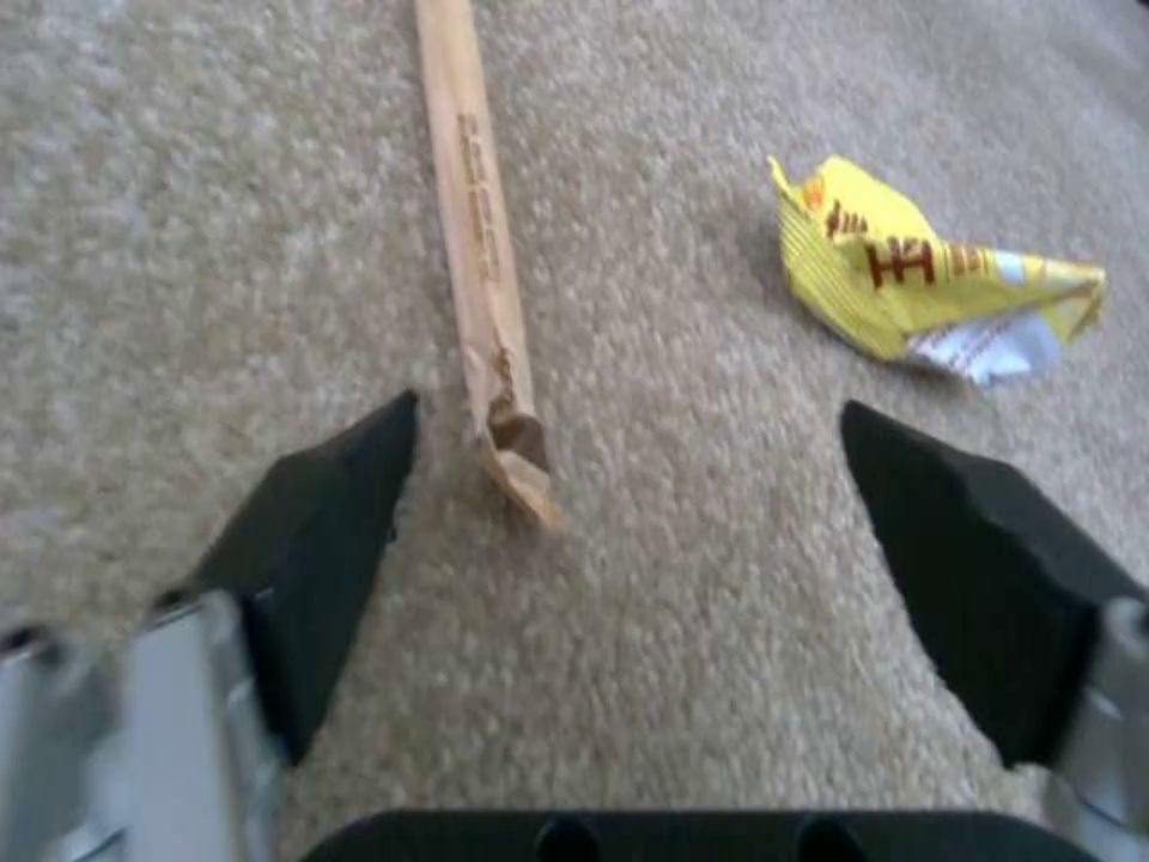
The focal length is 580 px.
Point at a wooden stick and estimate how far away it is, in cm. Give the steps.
Pixel: (480, 256)
Edges: (449, 270), (514, 259)
Size in pixels = sqrt((514 - 449)**2 + (270 - 259)**2) = 66 px
Physical size ~ 1.7 cm
Distance from the camera = focal length * physical size / size in pixels = 580 * 1.7 / 66 = 14.9 cm
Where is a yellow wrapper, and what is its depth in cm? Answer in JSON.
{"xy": [922, 281], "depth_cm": 20.2}
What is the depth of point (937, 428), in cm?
21.0
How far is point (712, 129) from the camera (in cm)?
21.9
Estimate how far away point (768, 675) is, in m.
0.146
